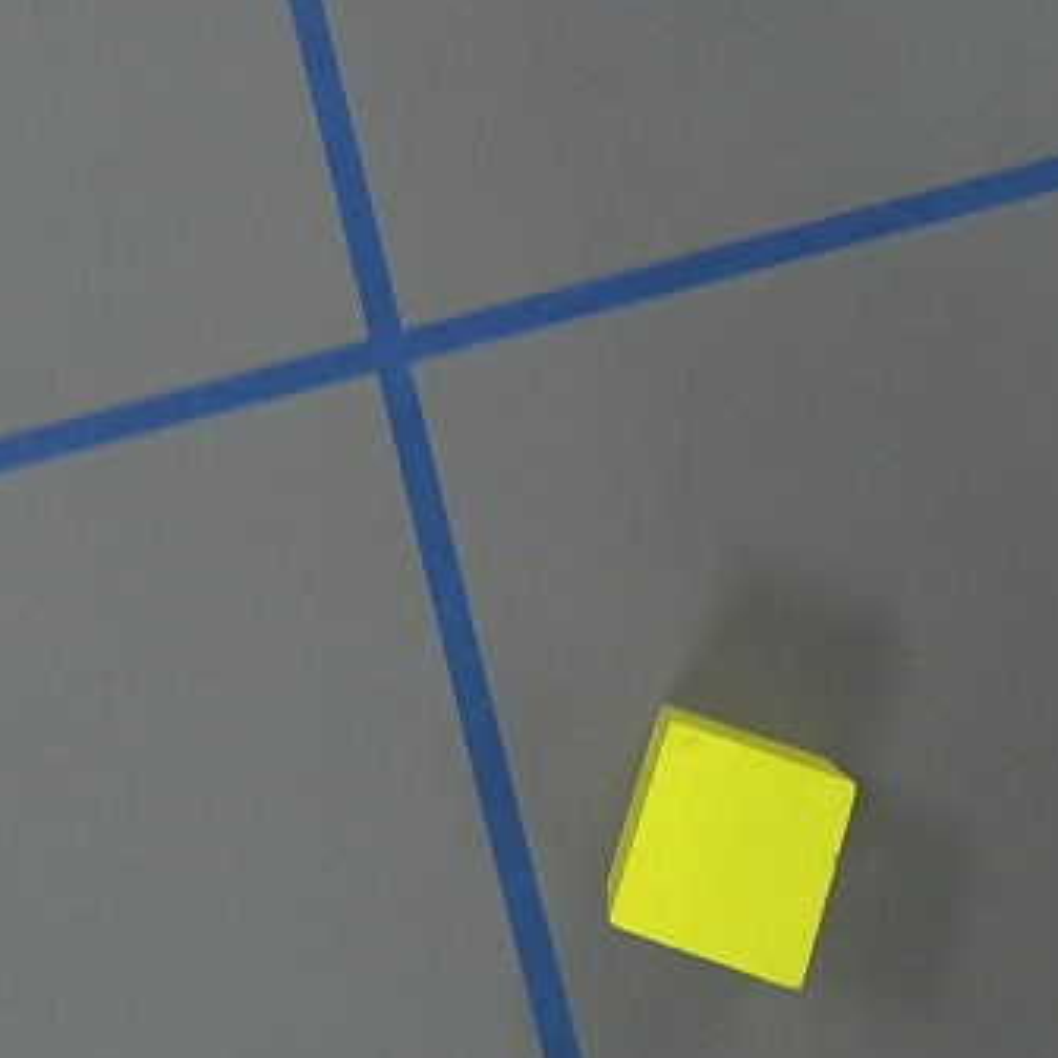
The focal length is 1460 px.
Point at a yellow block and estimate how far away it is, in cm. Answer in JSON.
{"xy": [741, 813], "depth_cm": 36.9}
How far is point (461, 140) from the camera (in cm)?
44.0
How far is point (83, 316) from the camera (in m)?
0.44
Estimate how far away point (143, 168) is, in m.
0.44
